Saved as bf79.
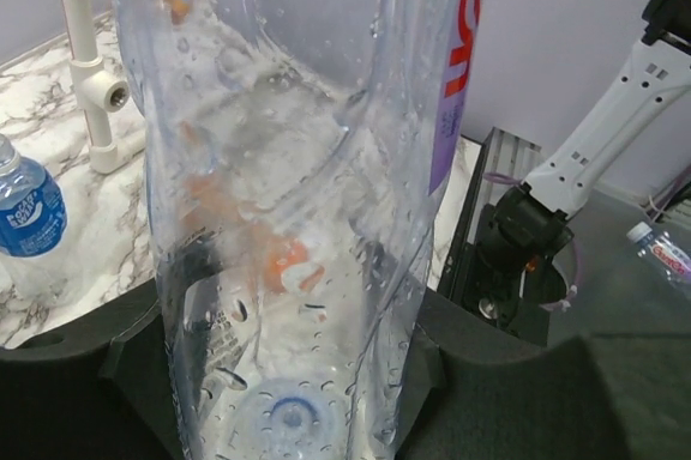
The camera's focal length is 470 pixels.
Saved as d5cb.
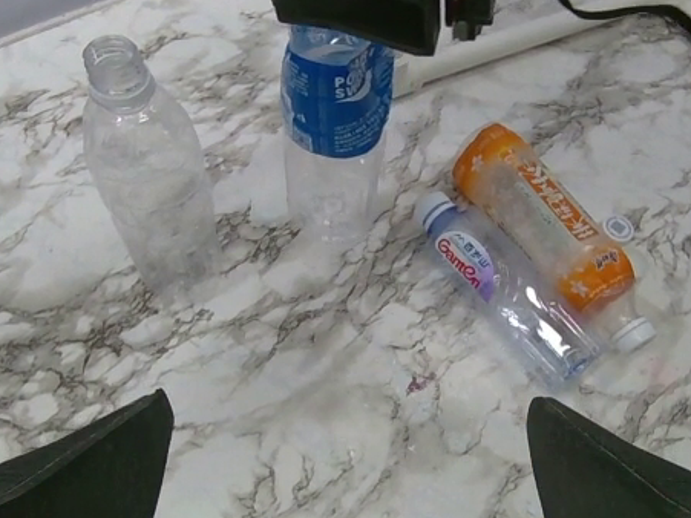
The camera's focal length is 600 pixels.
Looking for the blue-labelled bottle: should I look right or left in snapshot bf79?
left
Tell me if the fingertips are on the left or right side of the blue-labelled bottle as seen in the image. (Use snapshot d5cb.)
left
